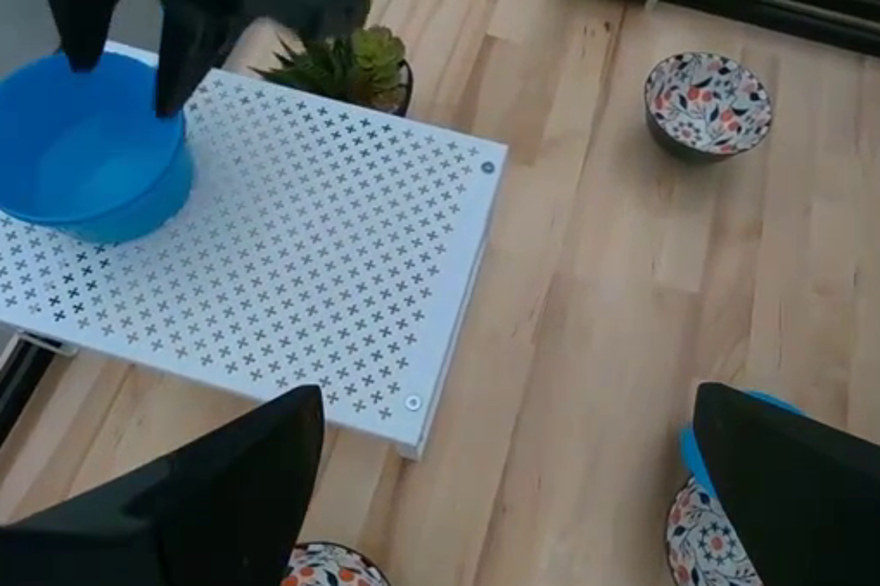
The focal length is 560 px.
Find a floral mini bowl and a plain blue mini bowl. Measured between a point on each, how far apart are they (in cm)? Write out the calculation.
Floral mini bowl: pixel (707, 102), depth ≈ 57.0 cm
Plain blue mini bowl: pixel (76, 163), depth ≈ 36.4 cm
Gap in the image plane ≈ 51.7 cm
Depth gap = 57.0 - 36.4 = 20.6 cm
Distance = sqrt(gap in the image plane^2 + depth gap^2) = sqrt(51.7^2 + 20.6^2) = 55.7 cm
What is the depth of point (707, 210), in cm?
55.1
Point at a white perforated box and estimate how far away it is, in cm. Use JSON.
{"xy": [296, 286], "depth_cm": 35.4}
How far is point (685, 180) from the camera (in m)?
0.562
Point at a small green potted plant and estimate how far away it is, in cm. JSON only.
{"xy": [350, 68], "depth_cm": 46.6}
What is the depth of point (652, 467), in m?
0.461
